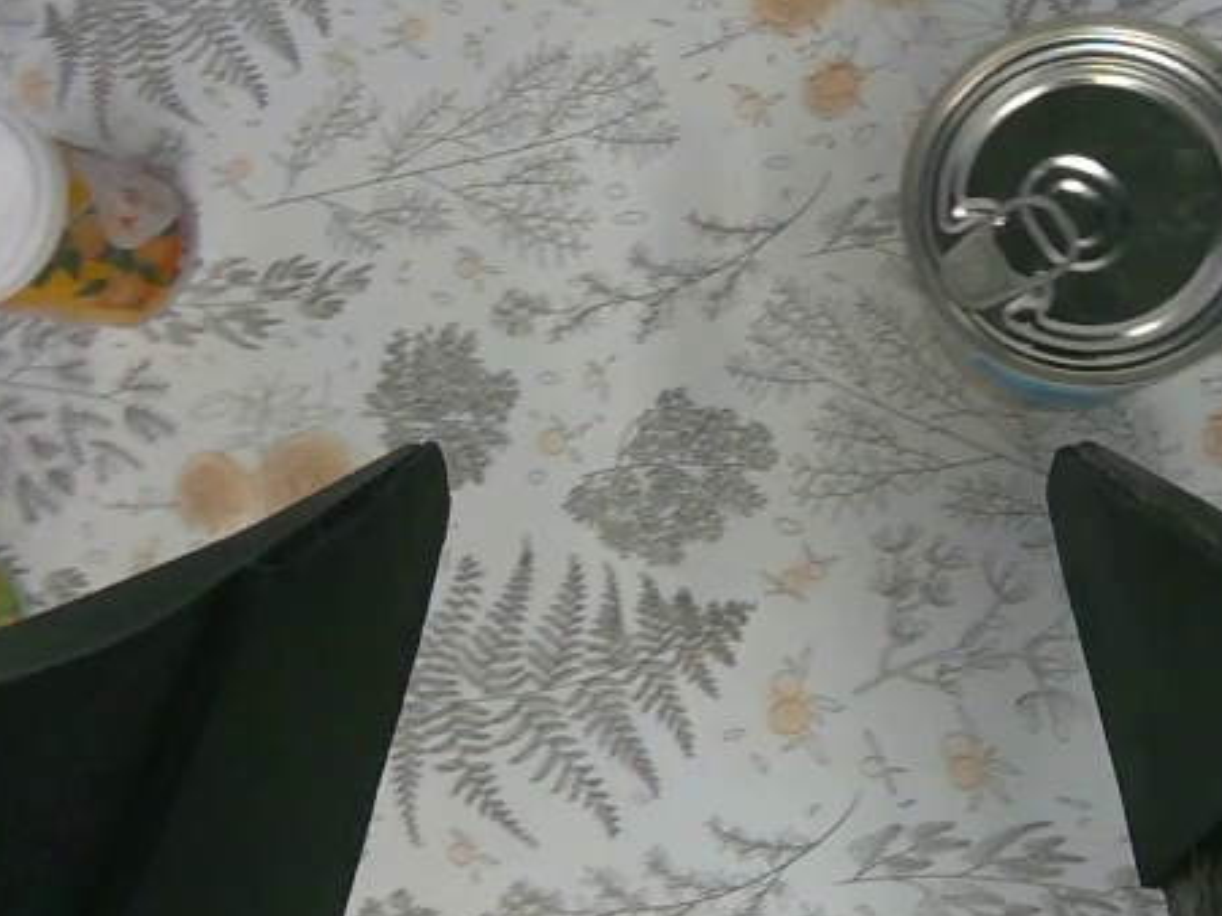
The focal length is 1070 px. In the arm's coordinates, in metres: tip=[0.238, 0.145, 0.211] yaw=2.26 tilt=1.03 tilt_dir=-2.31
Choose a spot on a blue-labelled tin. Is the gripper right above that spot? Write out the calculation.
Blue-labelled tin: pixel (1098, 185)
Where the gripper would land: (894, 478)
Offset right in the image ≈ 0.058 m
Offset up in the image ≈ 0.065 m
Image right, in the arm's axes = (cos(yaw), sin(yaw)) = (cos(2.26), sin(2.26)) = (-0.636, 0.772)
Image up, in the arm's axes = (-sin(yaw), cos(yaw)) = (-0.772, -0.636)
Move = offset right × image right + offset up × image up = 0.058 × (-0.636, 0.772) + 0.065 × (-0.772, -0.636) = (-0.087, 0.003) m
Target = tip + move = (0.238, 0.145) + (-0.087, 0.003) = (0.151, 0.148) m
Length of the move = √((-0.087)² + 0.003²) = 0.087 m
Lined up (within 0.02 m)? 0.087 ≥ 0.02, so no
